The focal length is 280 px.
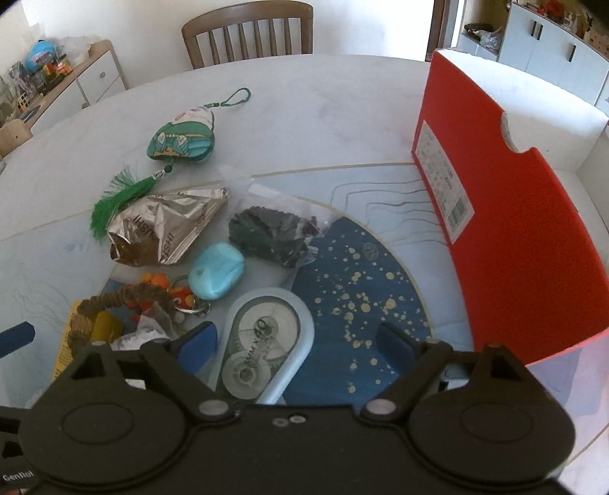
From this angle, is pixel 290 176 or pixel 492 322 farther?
pixel 290 176

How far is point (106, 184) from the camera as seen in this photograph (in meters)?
0.255

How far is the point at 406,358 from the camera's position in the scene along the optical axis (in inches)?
3.93

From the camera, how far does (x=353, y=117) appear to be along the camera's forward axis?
27.9 cm

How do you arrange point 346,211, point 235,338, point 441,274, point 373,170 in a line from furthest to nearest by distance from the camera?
1. point 373,170
2. point 346,211
3. point 441,274
4. point 235,338

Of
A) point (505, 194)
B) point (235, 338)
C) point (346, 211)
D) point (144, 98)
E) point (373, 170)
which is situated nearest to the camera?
point (505, 194)

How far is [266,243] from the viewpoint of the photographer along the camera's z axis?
0.173 metres

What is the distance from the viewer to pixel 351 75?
33.6 centimetres

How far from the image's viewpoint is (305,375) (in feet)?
0.515

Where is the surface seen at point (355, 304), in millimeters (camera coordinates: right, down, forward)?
(36, 28, 177)

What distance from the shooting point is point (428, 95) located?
18.2 cm

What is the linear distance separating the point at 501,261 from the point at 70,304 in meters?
0.317

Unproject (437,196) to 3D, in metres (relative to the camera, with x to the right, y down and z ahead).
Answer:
(0.111, -0.051, 0.203)

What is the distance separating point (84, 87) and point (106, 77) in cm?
16.8

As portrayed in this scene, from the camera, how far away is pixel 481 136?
0.131 metres

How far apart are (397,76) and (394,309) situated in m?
0.357

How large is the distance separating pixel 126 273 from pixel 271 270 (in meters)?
0.119

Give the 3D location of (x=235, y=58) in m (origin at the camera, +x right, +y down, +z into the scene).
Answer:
(-0.235, -0.761, 0.853)

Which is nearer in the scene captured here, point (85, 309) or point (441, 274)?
point (85, 309)

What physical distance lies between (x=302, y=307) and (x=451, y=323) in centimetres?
10.0

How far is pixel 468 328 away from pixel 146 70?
1.300 metres

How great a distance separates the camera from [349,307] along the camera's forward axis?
0.176m

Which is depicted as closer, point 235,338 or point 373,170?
point 235,338
